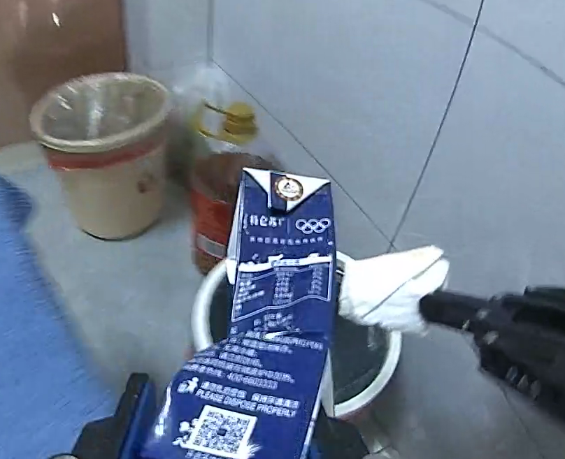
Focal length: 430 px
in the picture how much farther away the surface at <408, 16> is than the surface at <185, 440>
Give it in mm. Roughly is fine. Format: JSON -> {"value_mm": 321}
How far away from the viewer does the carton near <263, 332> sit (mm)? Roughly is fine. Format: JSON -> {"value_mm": 125}
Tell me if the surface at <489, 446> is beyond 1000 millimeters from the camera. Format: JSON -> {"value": false}
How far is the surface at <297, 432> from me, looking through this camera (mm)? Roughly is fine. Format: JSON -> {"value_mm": 93}
